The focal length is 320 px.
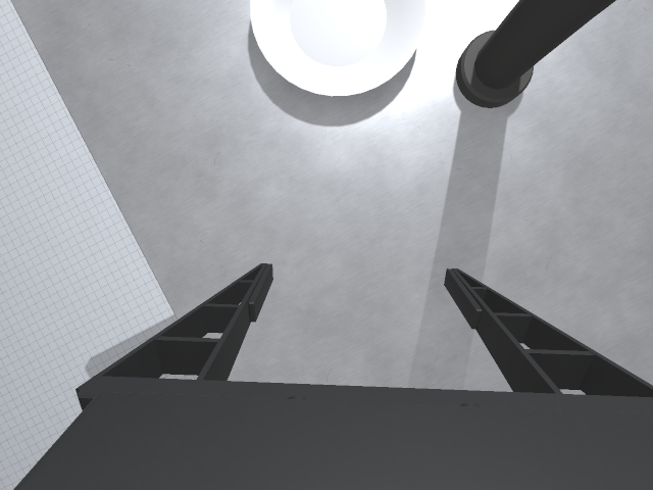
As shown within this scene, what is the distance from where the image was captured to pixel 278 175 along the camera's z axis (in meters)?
0.43

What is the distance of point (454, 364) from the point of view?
0.43 metres

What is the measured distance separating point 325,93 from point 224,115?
13.7 cm

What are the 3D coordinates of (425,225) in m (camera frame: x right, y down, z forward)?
(0.131, -0.026, 0.424)

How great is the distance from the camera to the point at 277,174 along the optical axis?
0.43 meters

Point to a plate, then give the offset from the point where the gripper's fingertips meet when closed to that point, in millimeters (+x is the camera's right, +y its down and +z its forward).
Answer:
(338,41), offset (1, -277, 275)

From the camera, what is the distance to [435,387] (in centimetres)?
42.7

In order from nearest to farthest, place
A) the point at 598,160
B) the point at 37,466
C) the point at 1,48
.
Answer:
the point at 37,466 < the point at 598,160 < the point at 1,48

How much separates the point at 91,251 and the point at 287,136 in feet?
4.50

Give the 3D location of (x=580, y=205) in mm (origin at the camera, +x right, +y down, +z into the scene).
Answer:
(330, -51, 420)

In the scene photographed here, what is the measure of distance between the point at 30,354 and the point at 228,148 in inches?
64.08

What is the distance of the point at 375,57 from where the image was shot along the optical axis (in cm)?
41.4

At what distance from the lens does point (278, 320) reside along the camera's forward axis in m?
0.43

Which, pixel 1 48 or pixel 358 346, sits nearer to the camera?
pixel 358 346

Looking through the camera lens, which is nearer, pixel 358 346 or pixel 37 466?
pixel 37 466

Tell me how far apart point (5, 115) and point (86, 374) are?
45.79 inches

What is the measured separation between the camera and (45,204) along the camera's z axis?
4.558 ft

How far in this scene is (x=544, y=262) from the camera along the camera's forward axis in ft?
1.38
